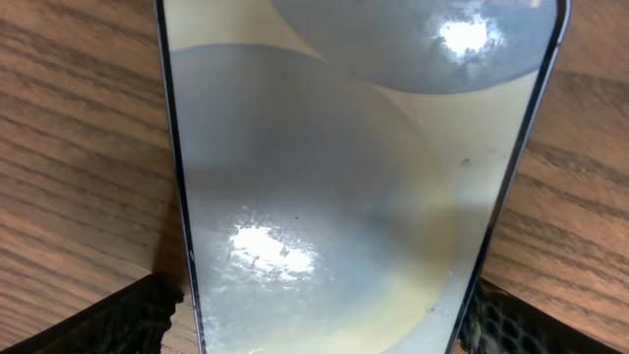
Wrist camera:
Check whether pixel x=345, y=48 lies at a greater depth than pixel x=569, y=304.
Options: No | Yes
No
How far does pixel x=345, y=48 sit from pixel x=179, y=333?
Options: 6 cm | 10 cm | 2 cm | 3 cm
10 cm
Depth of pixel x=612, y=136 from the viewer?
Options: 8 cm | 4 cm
8 cm
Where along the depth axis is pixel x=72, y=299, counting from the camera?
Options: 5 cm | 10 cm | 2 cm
10 cm
